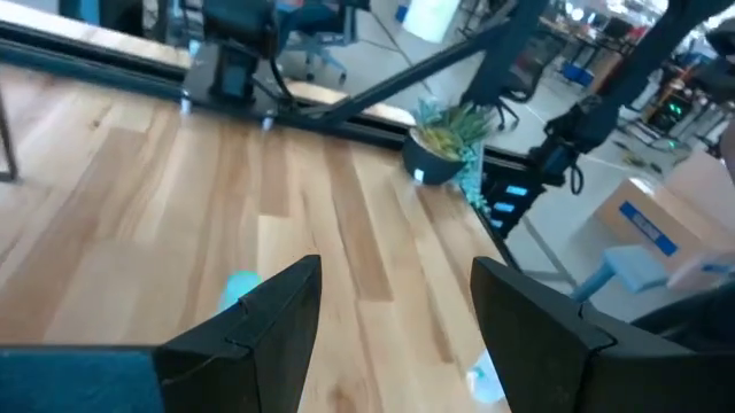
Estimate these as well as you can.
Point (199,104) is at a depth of 0.49 m.
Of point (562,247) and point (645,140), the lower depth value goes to point (562,247).
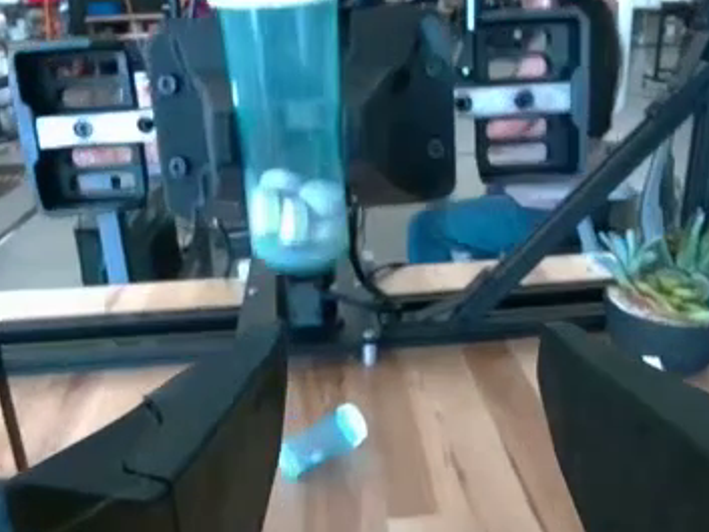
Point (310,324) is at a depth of 0.57 m.
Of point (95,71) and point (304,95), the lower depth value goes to point (304,95).
